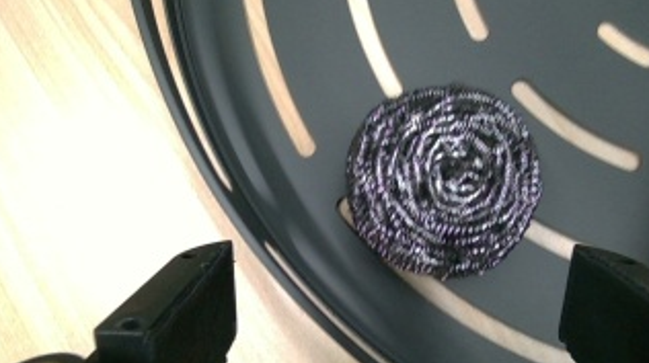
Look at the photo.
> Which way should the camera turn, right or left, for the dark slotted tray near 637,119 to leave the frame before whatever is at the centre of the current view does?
Left
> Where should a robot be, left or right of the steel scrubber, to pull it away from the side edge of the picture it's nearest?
Left
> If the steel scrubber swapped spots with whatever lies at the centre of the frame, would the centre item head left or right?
Right
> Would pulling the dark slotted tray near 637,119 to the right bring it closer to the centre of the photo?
No
